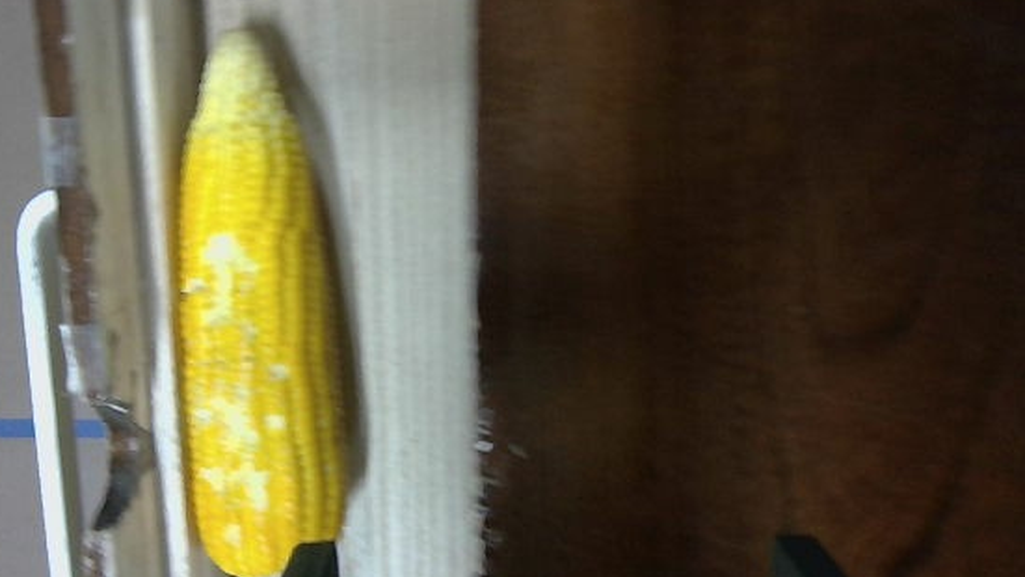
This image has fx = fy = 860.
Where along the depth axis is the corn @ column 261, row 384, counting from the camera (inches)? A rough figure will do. Roughly 11 in.
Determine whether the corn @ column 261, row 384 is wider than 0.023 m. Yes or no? Yes.
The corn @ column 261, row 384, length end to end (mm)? Roughly 180 mm.
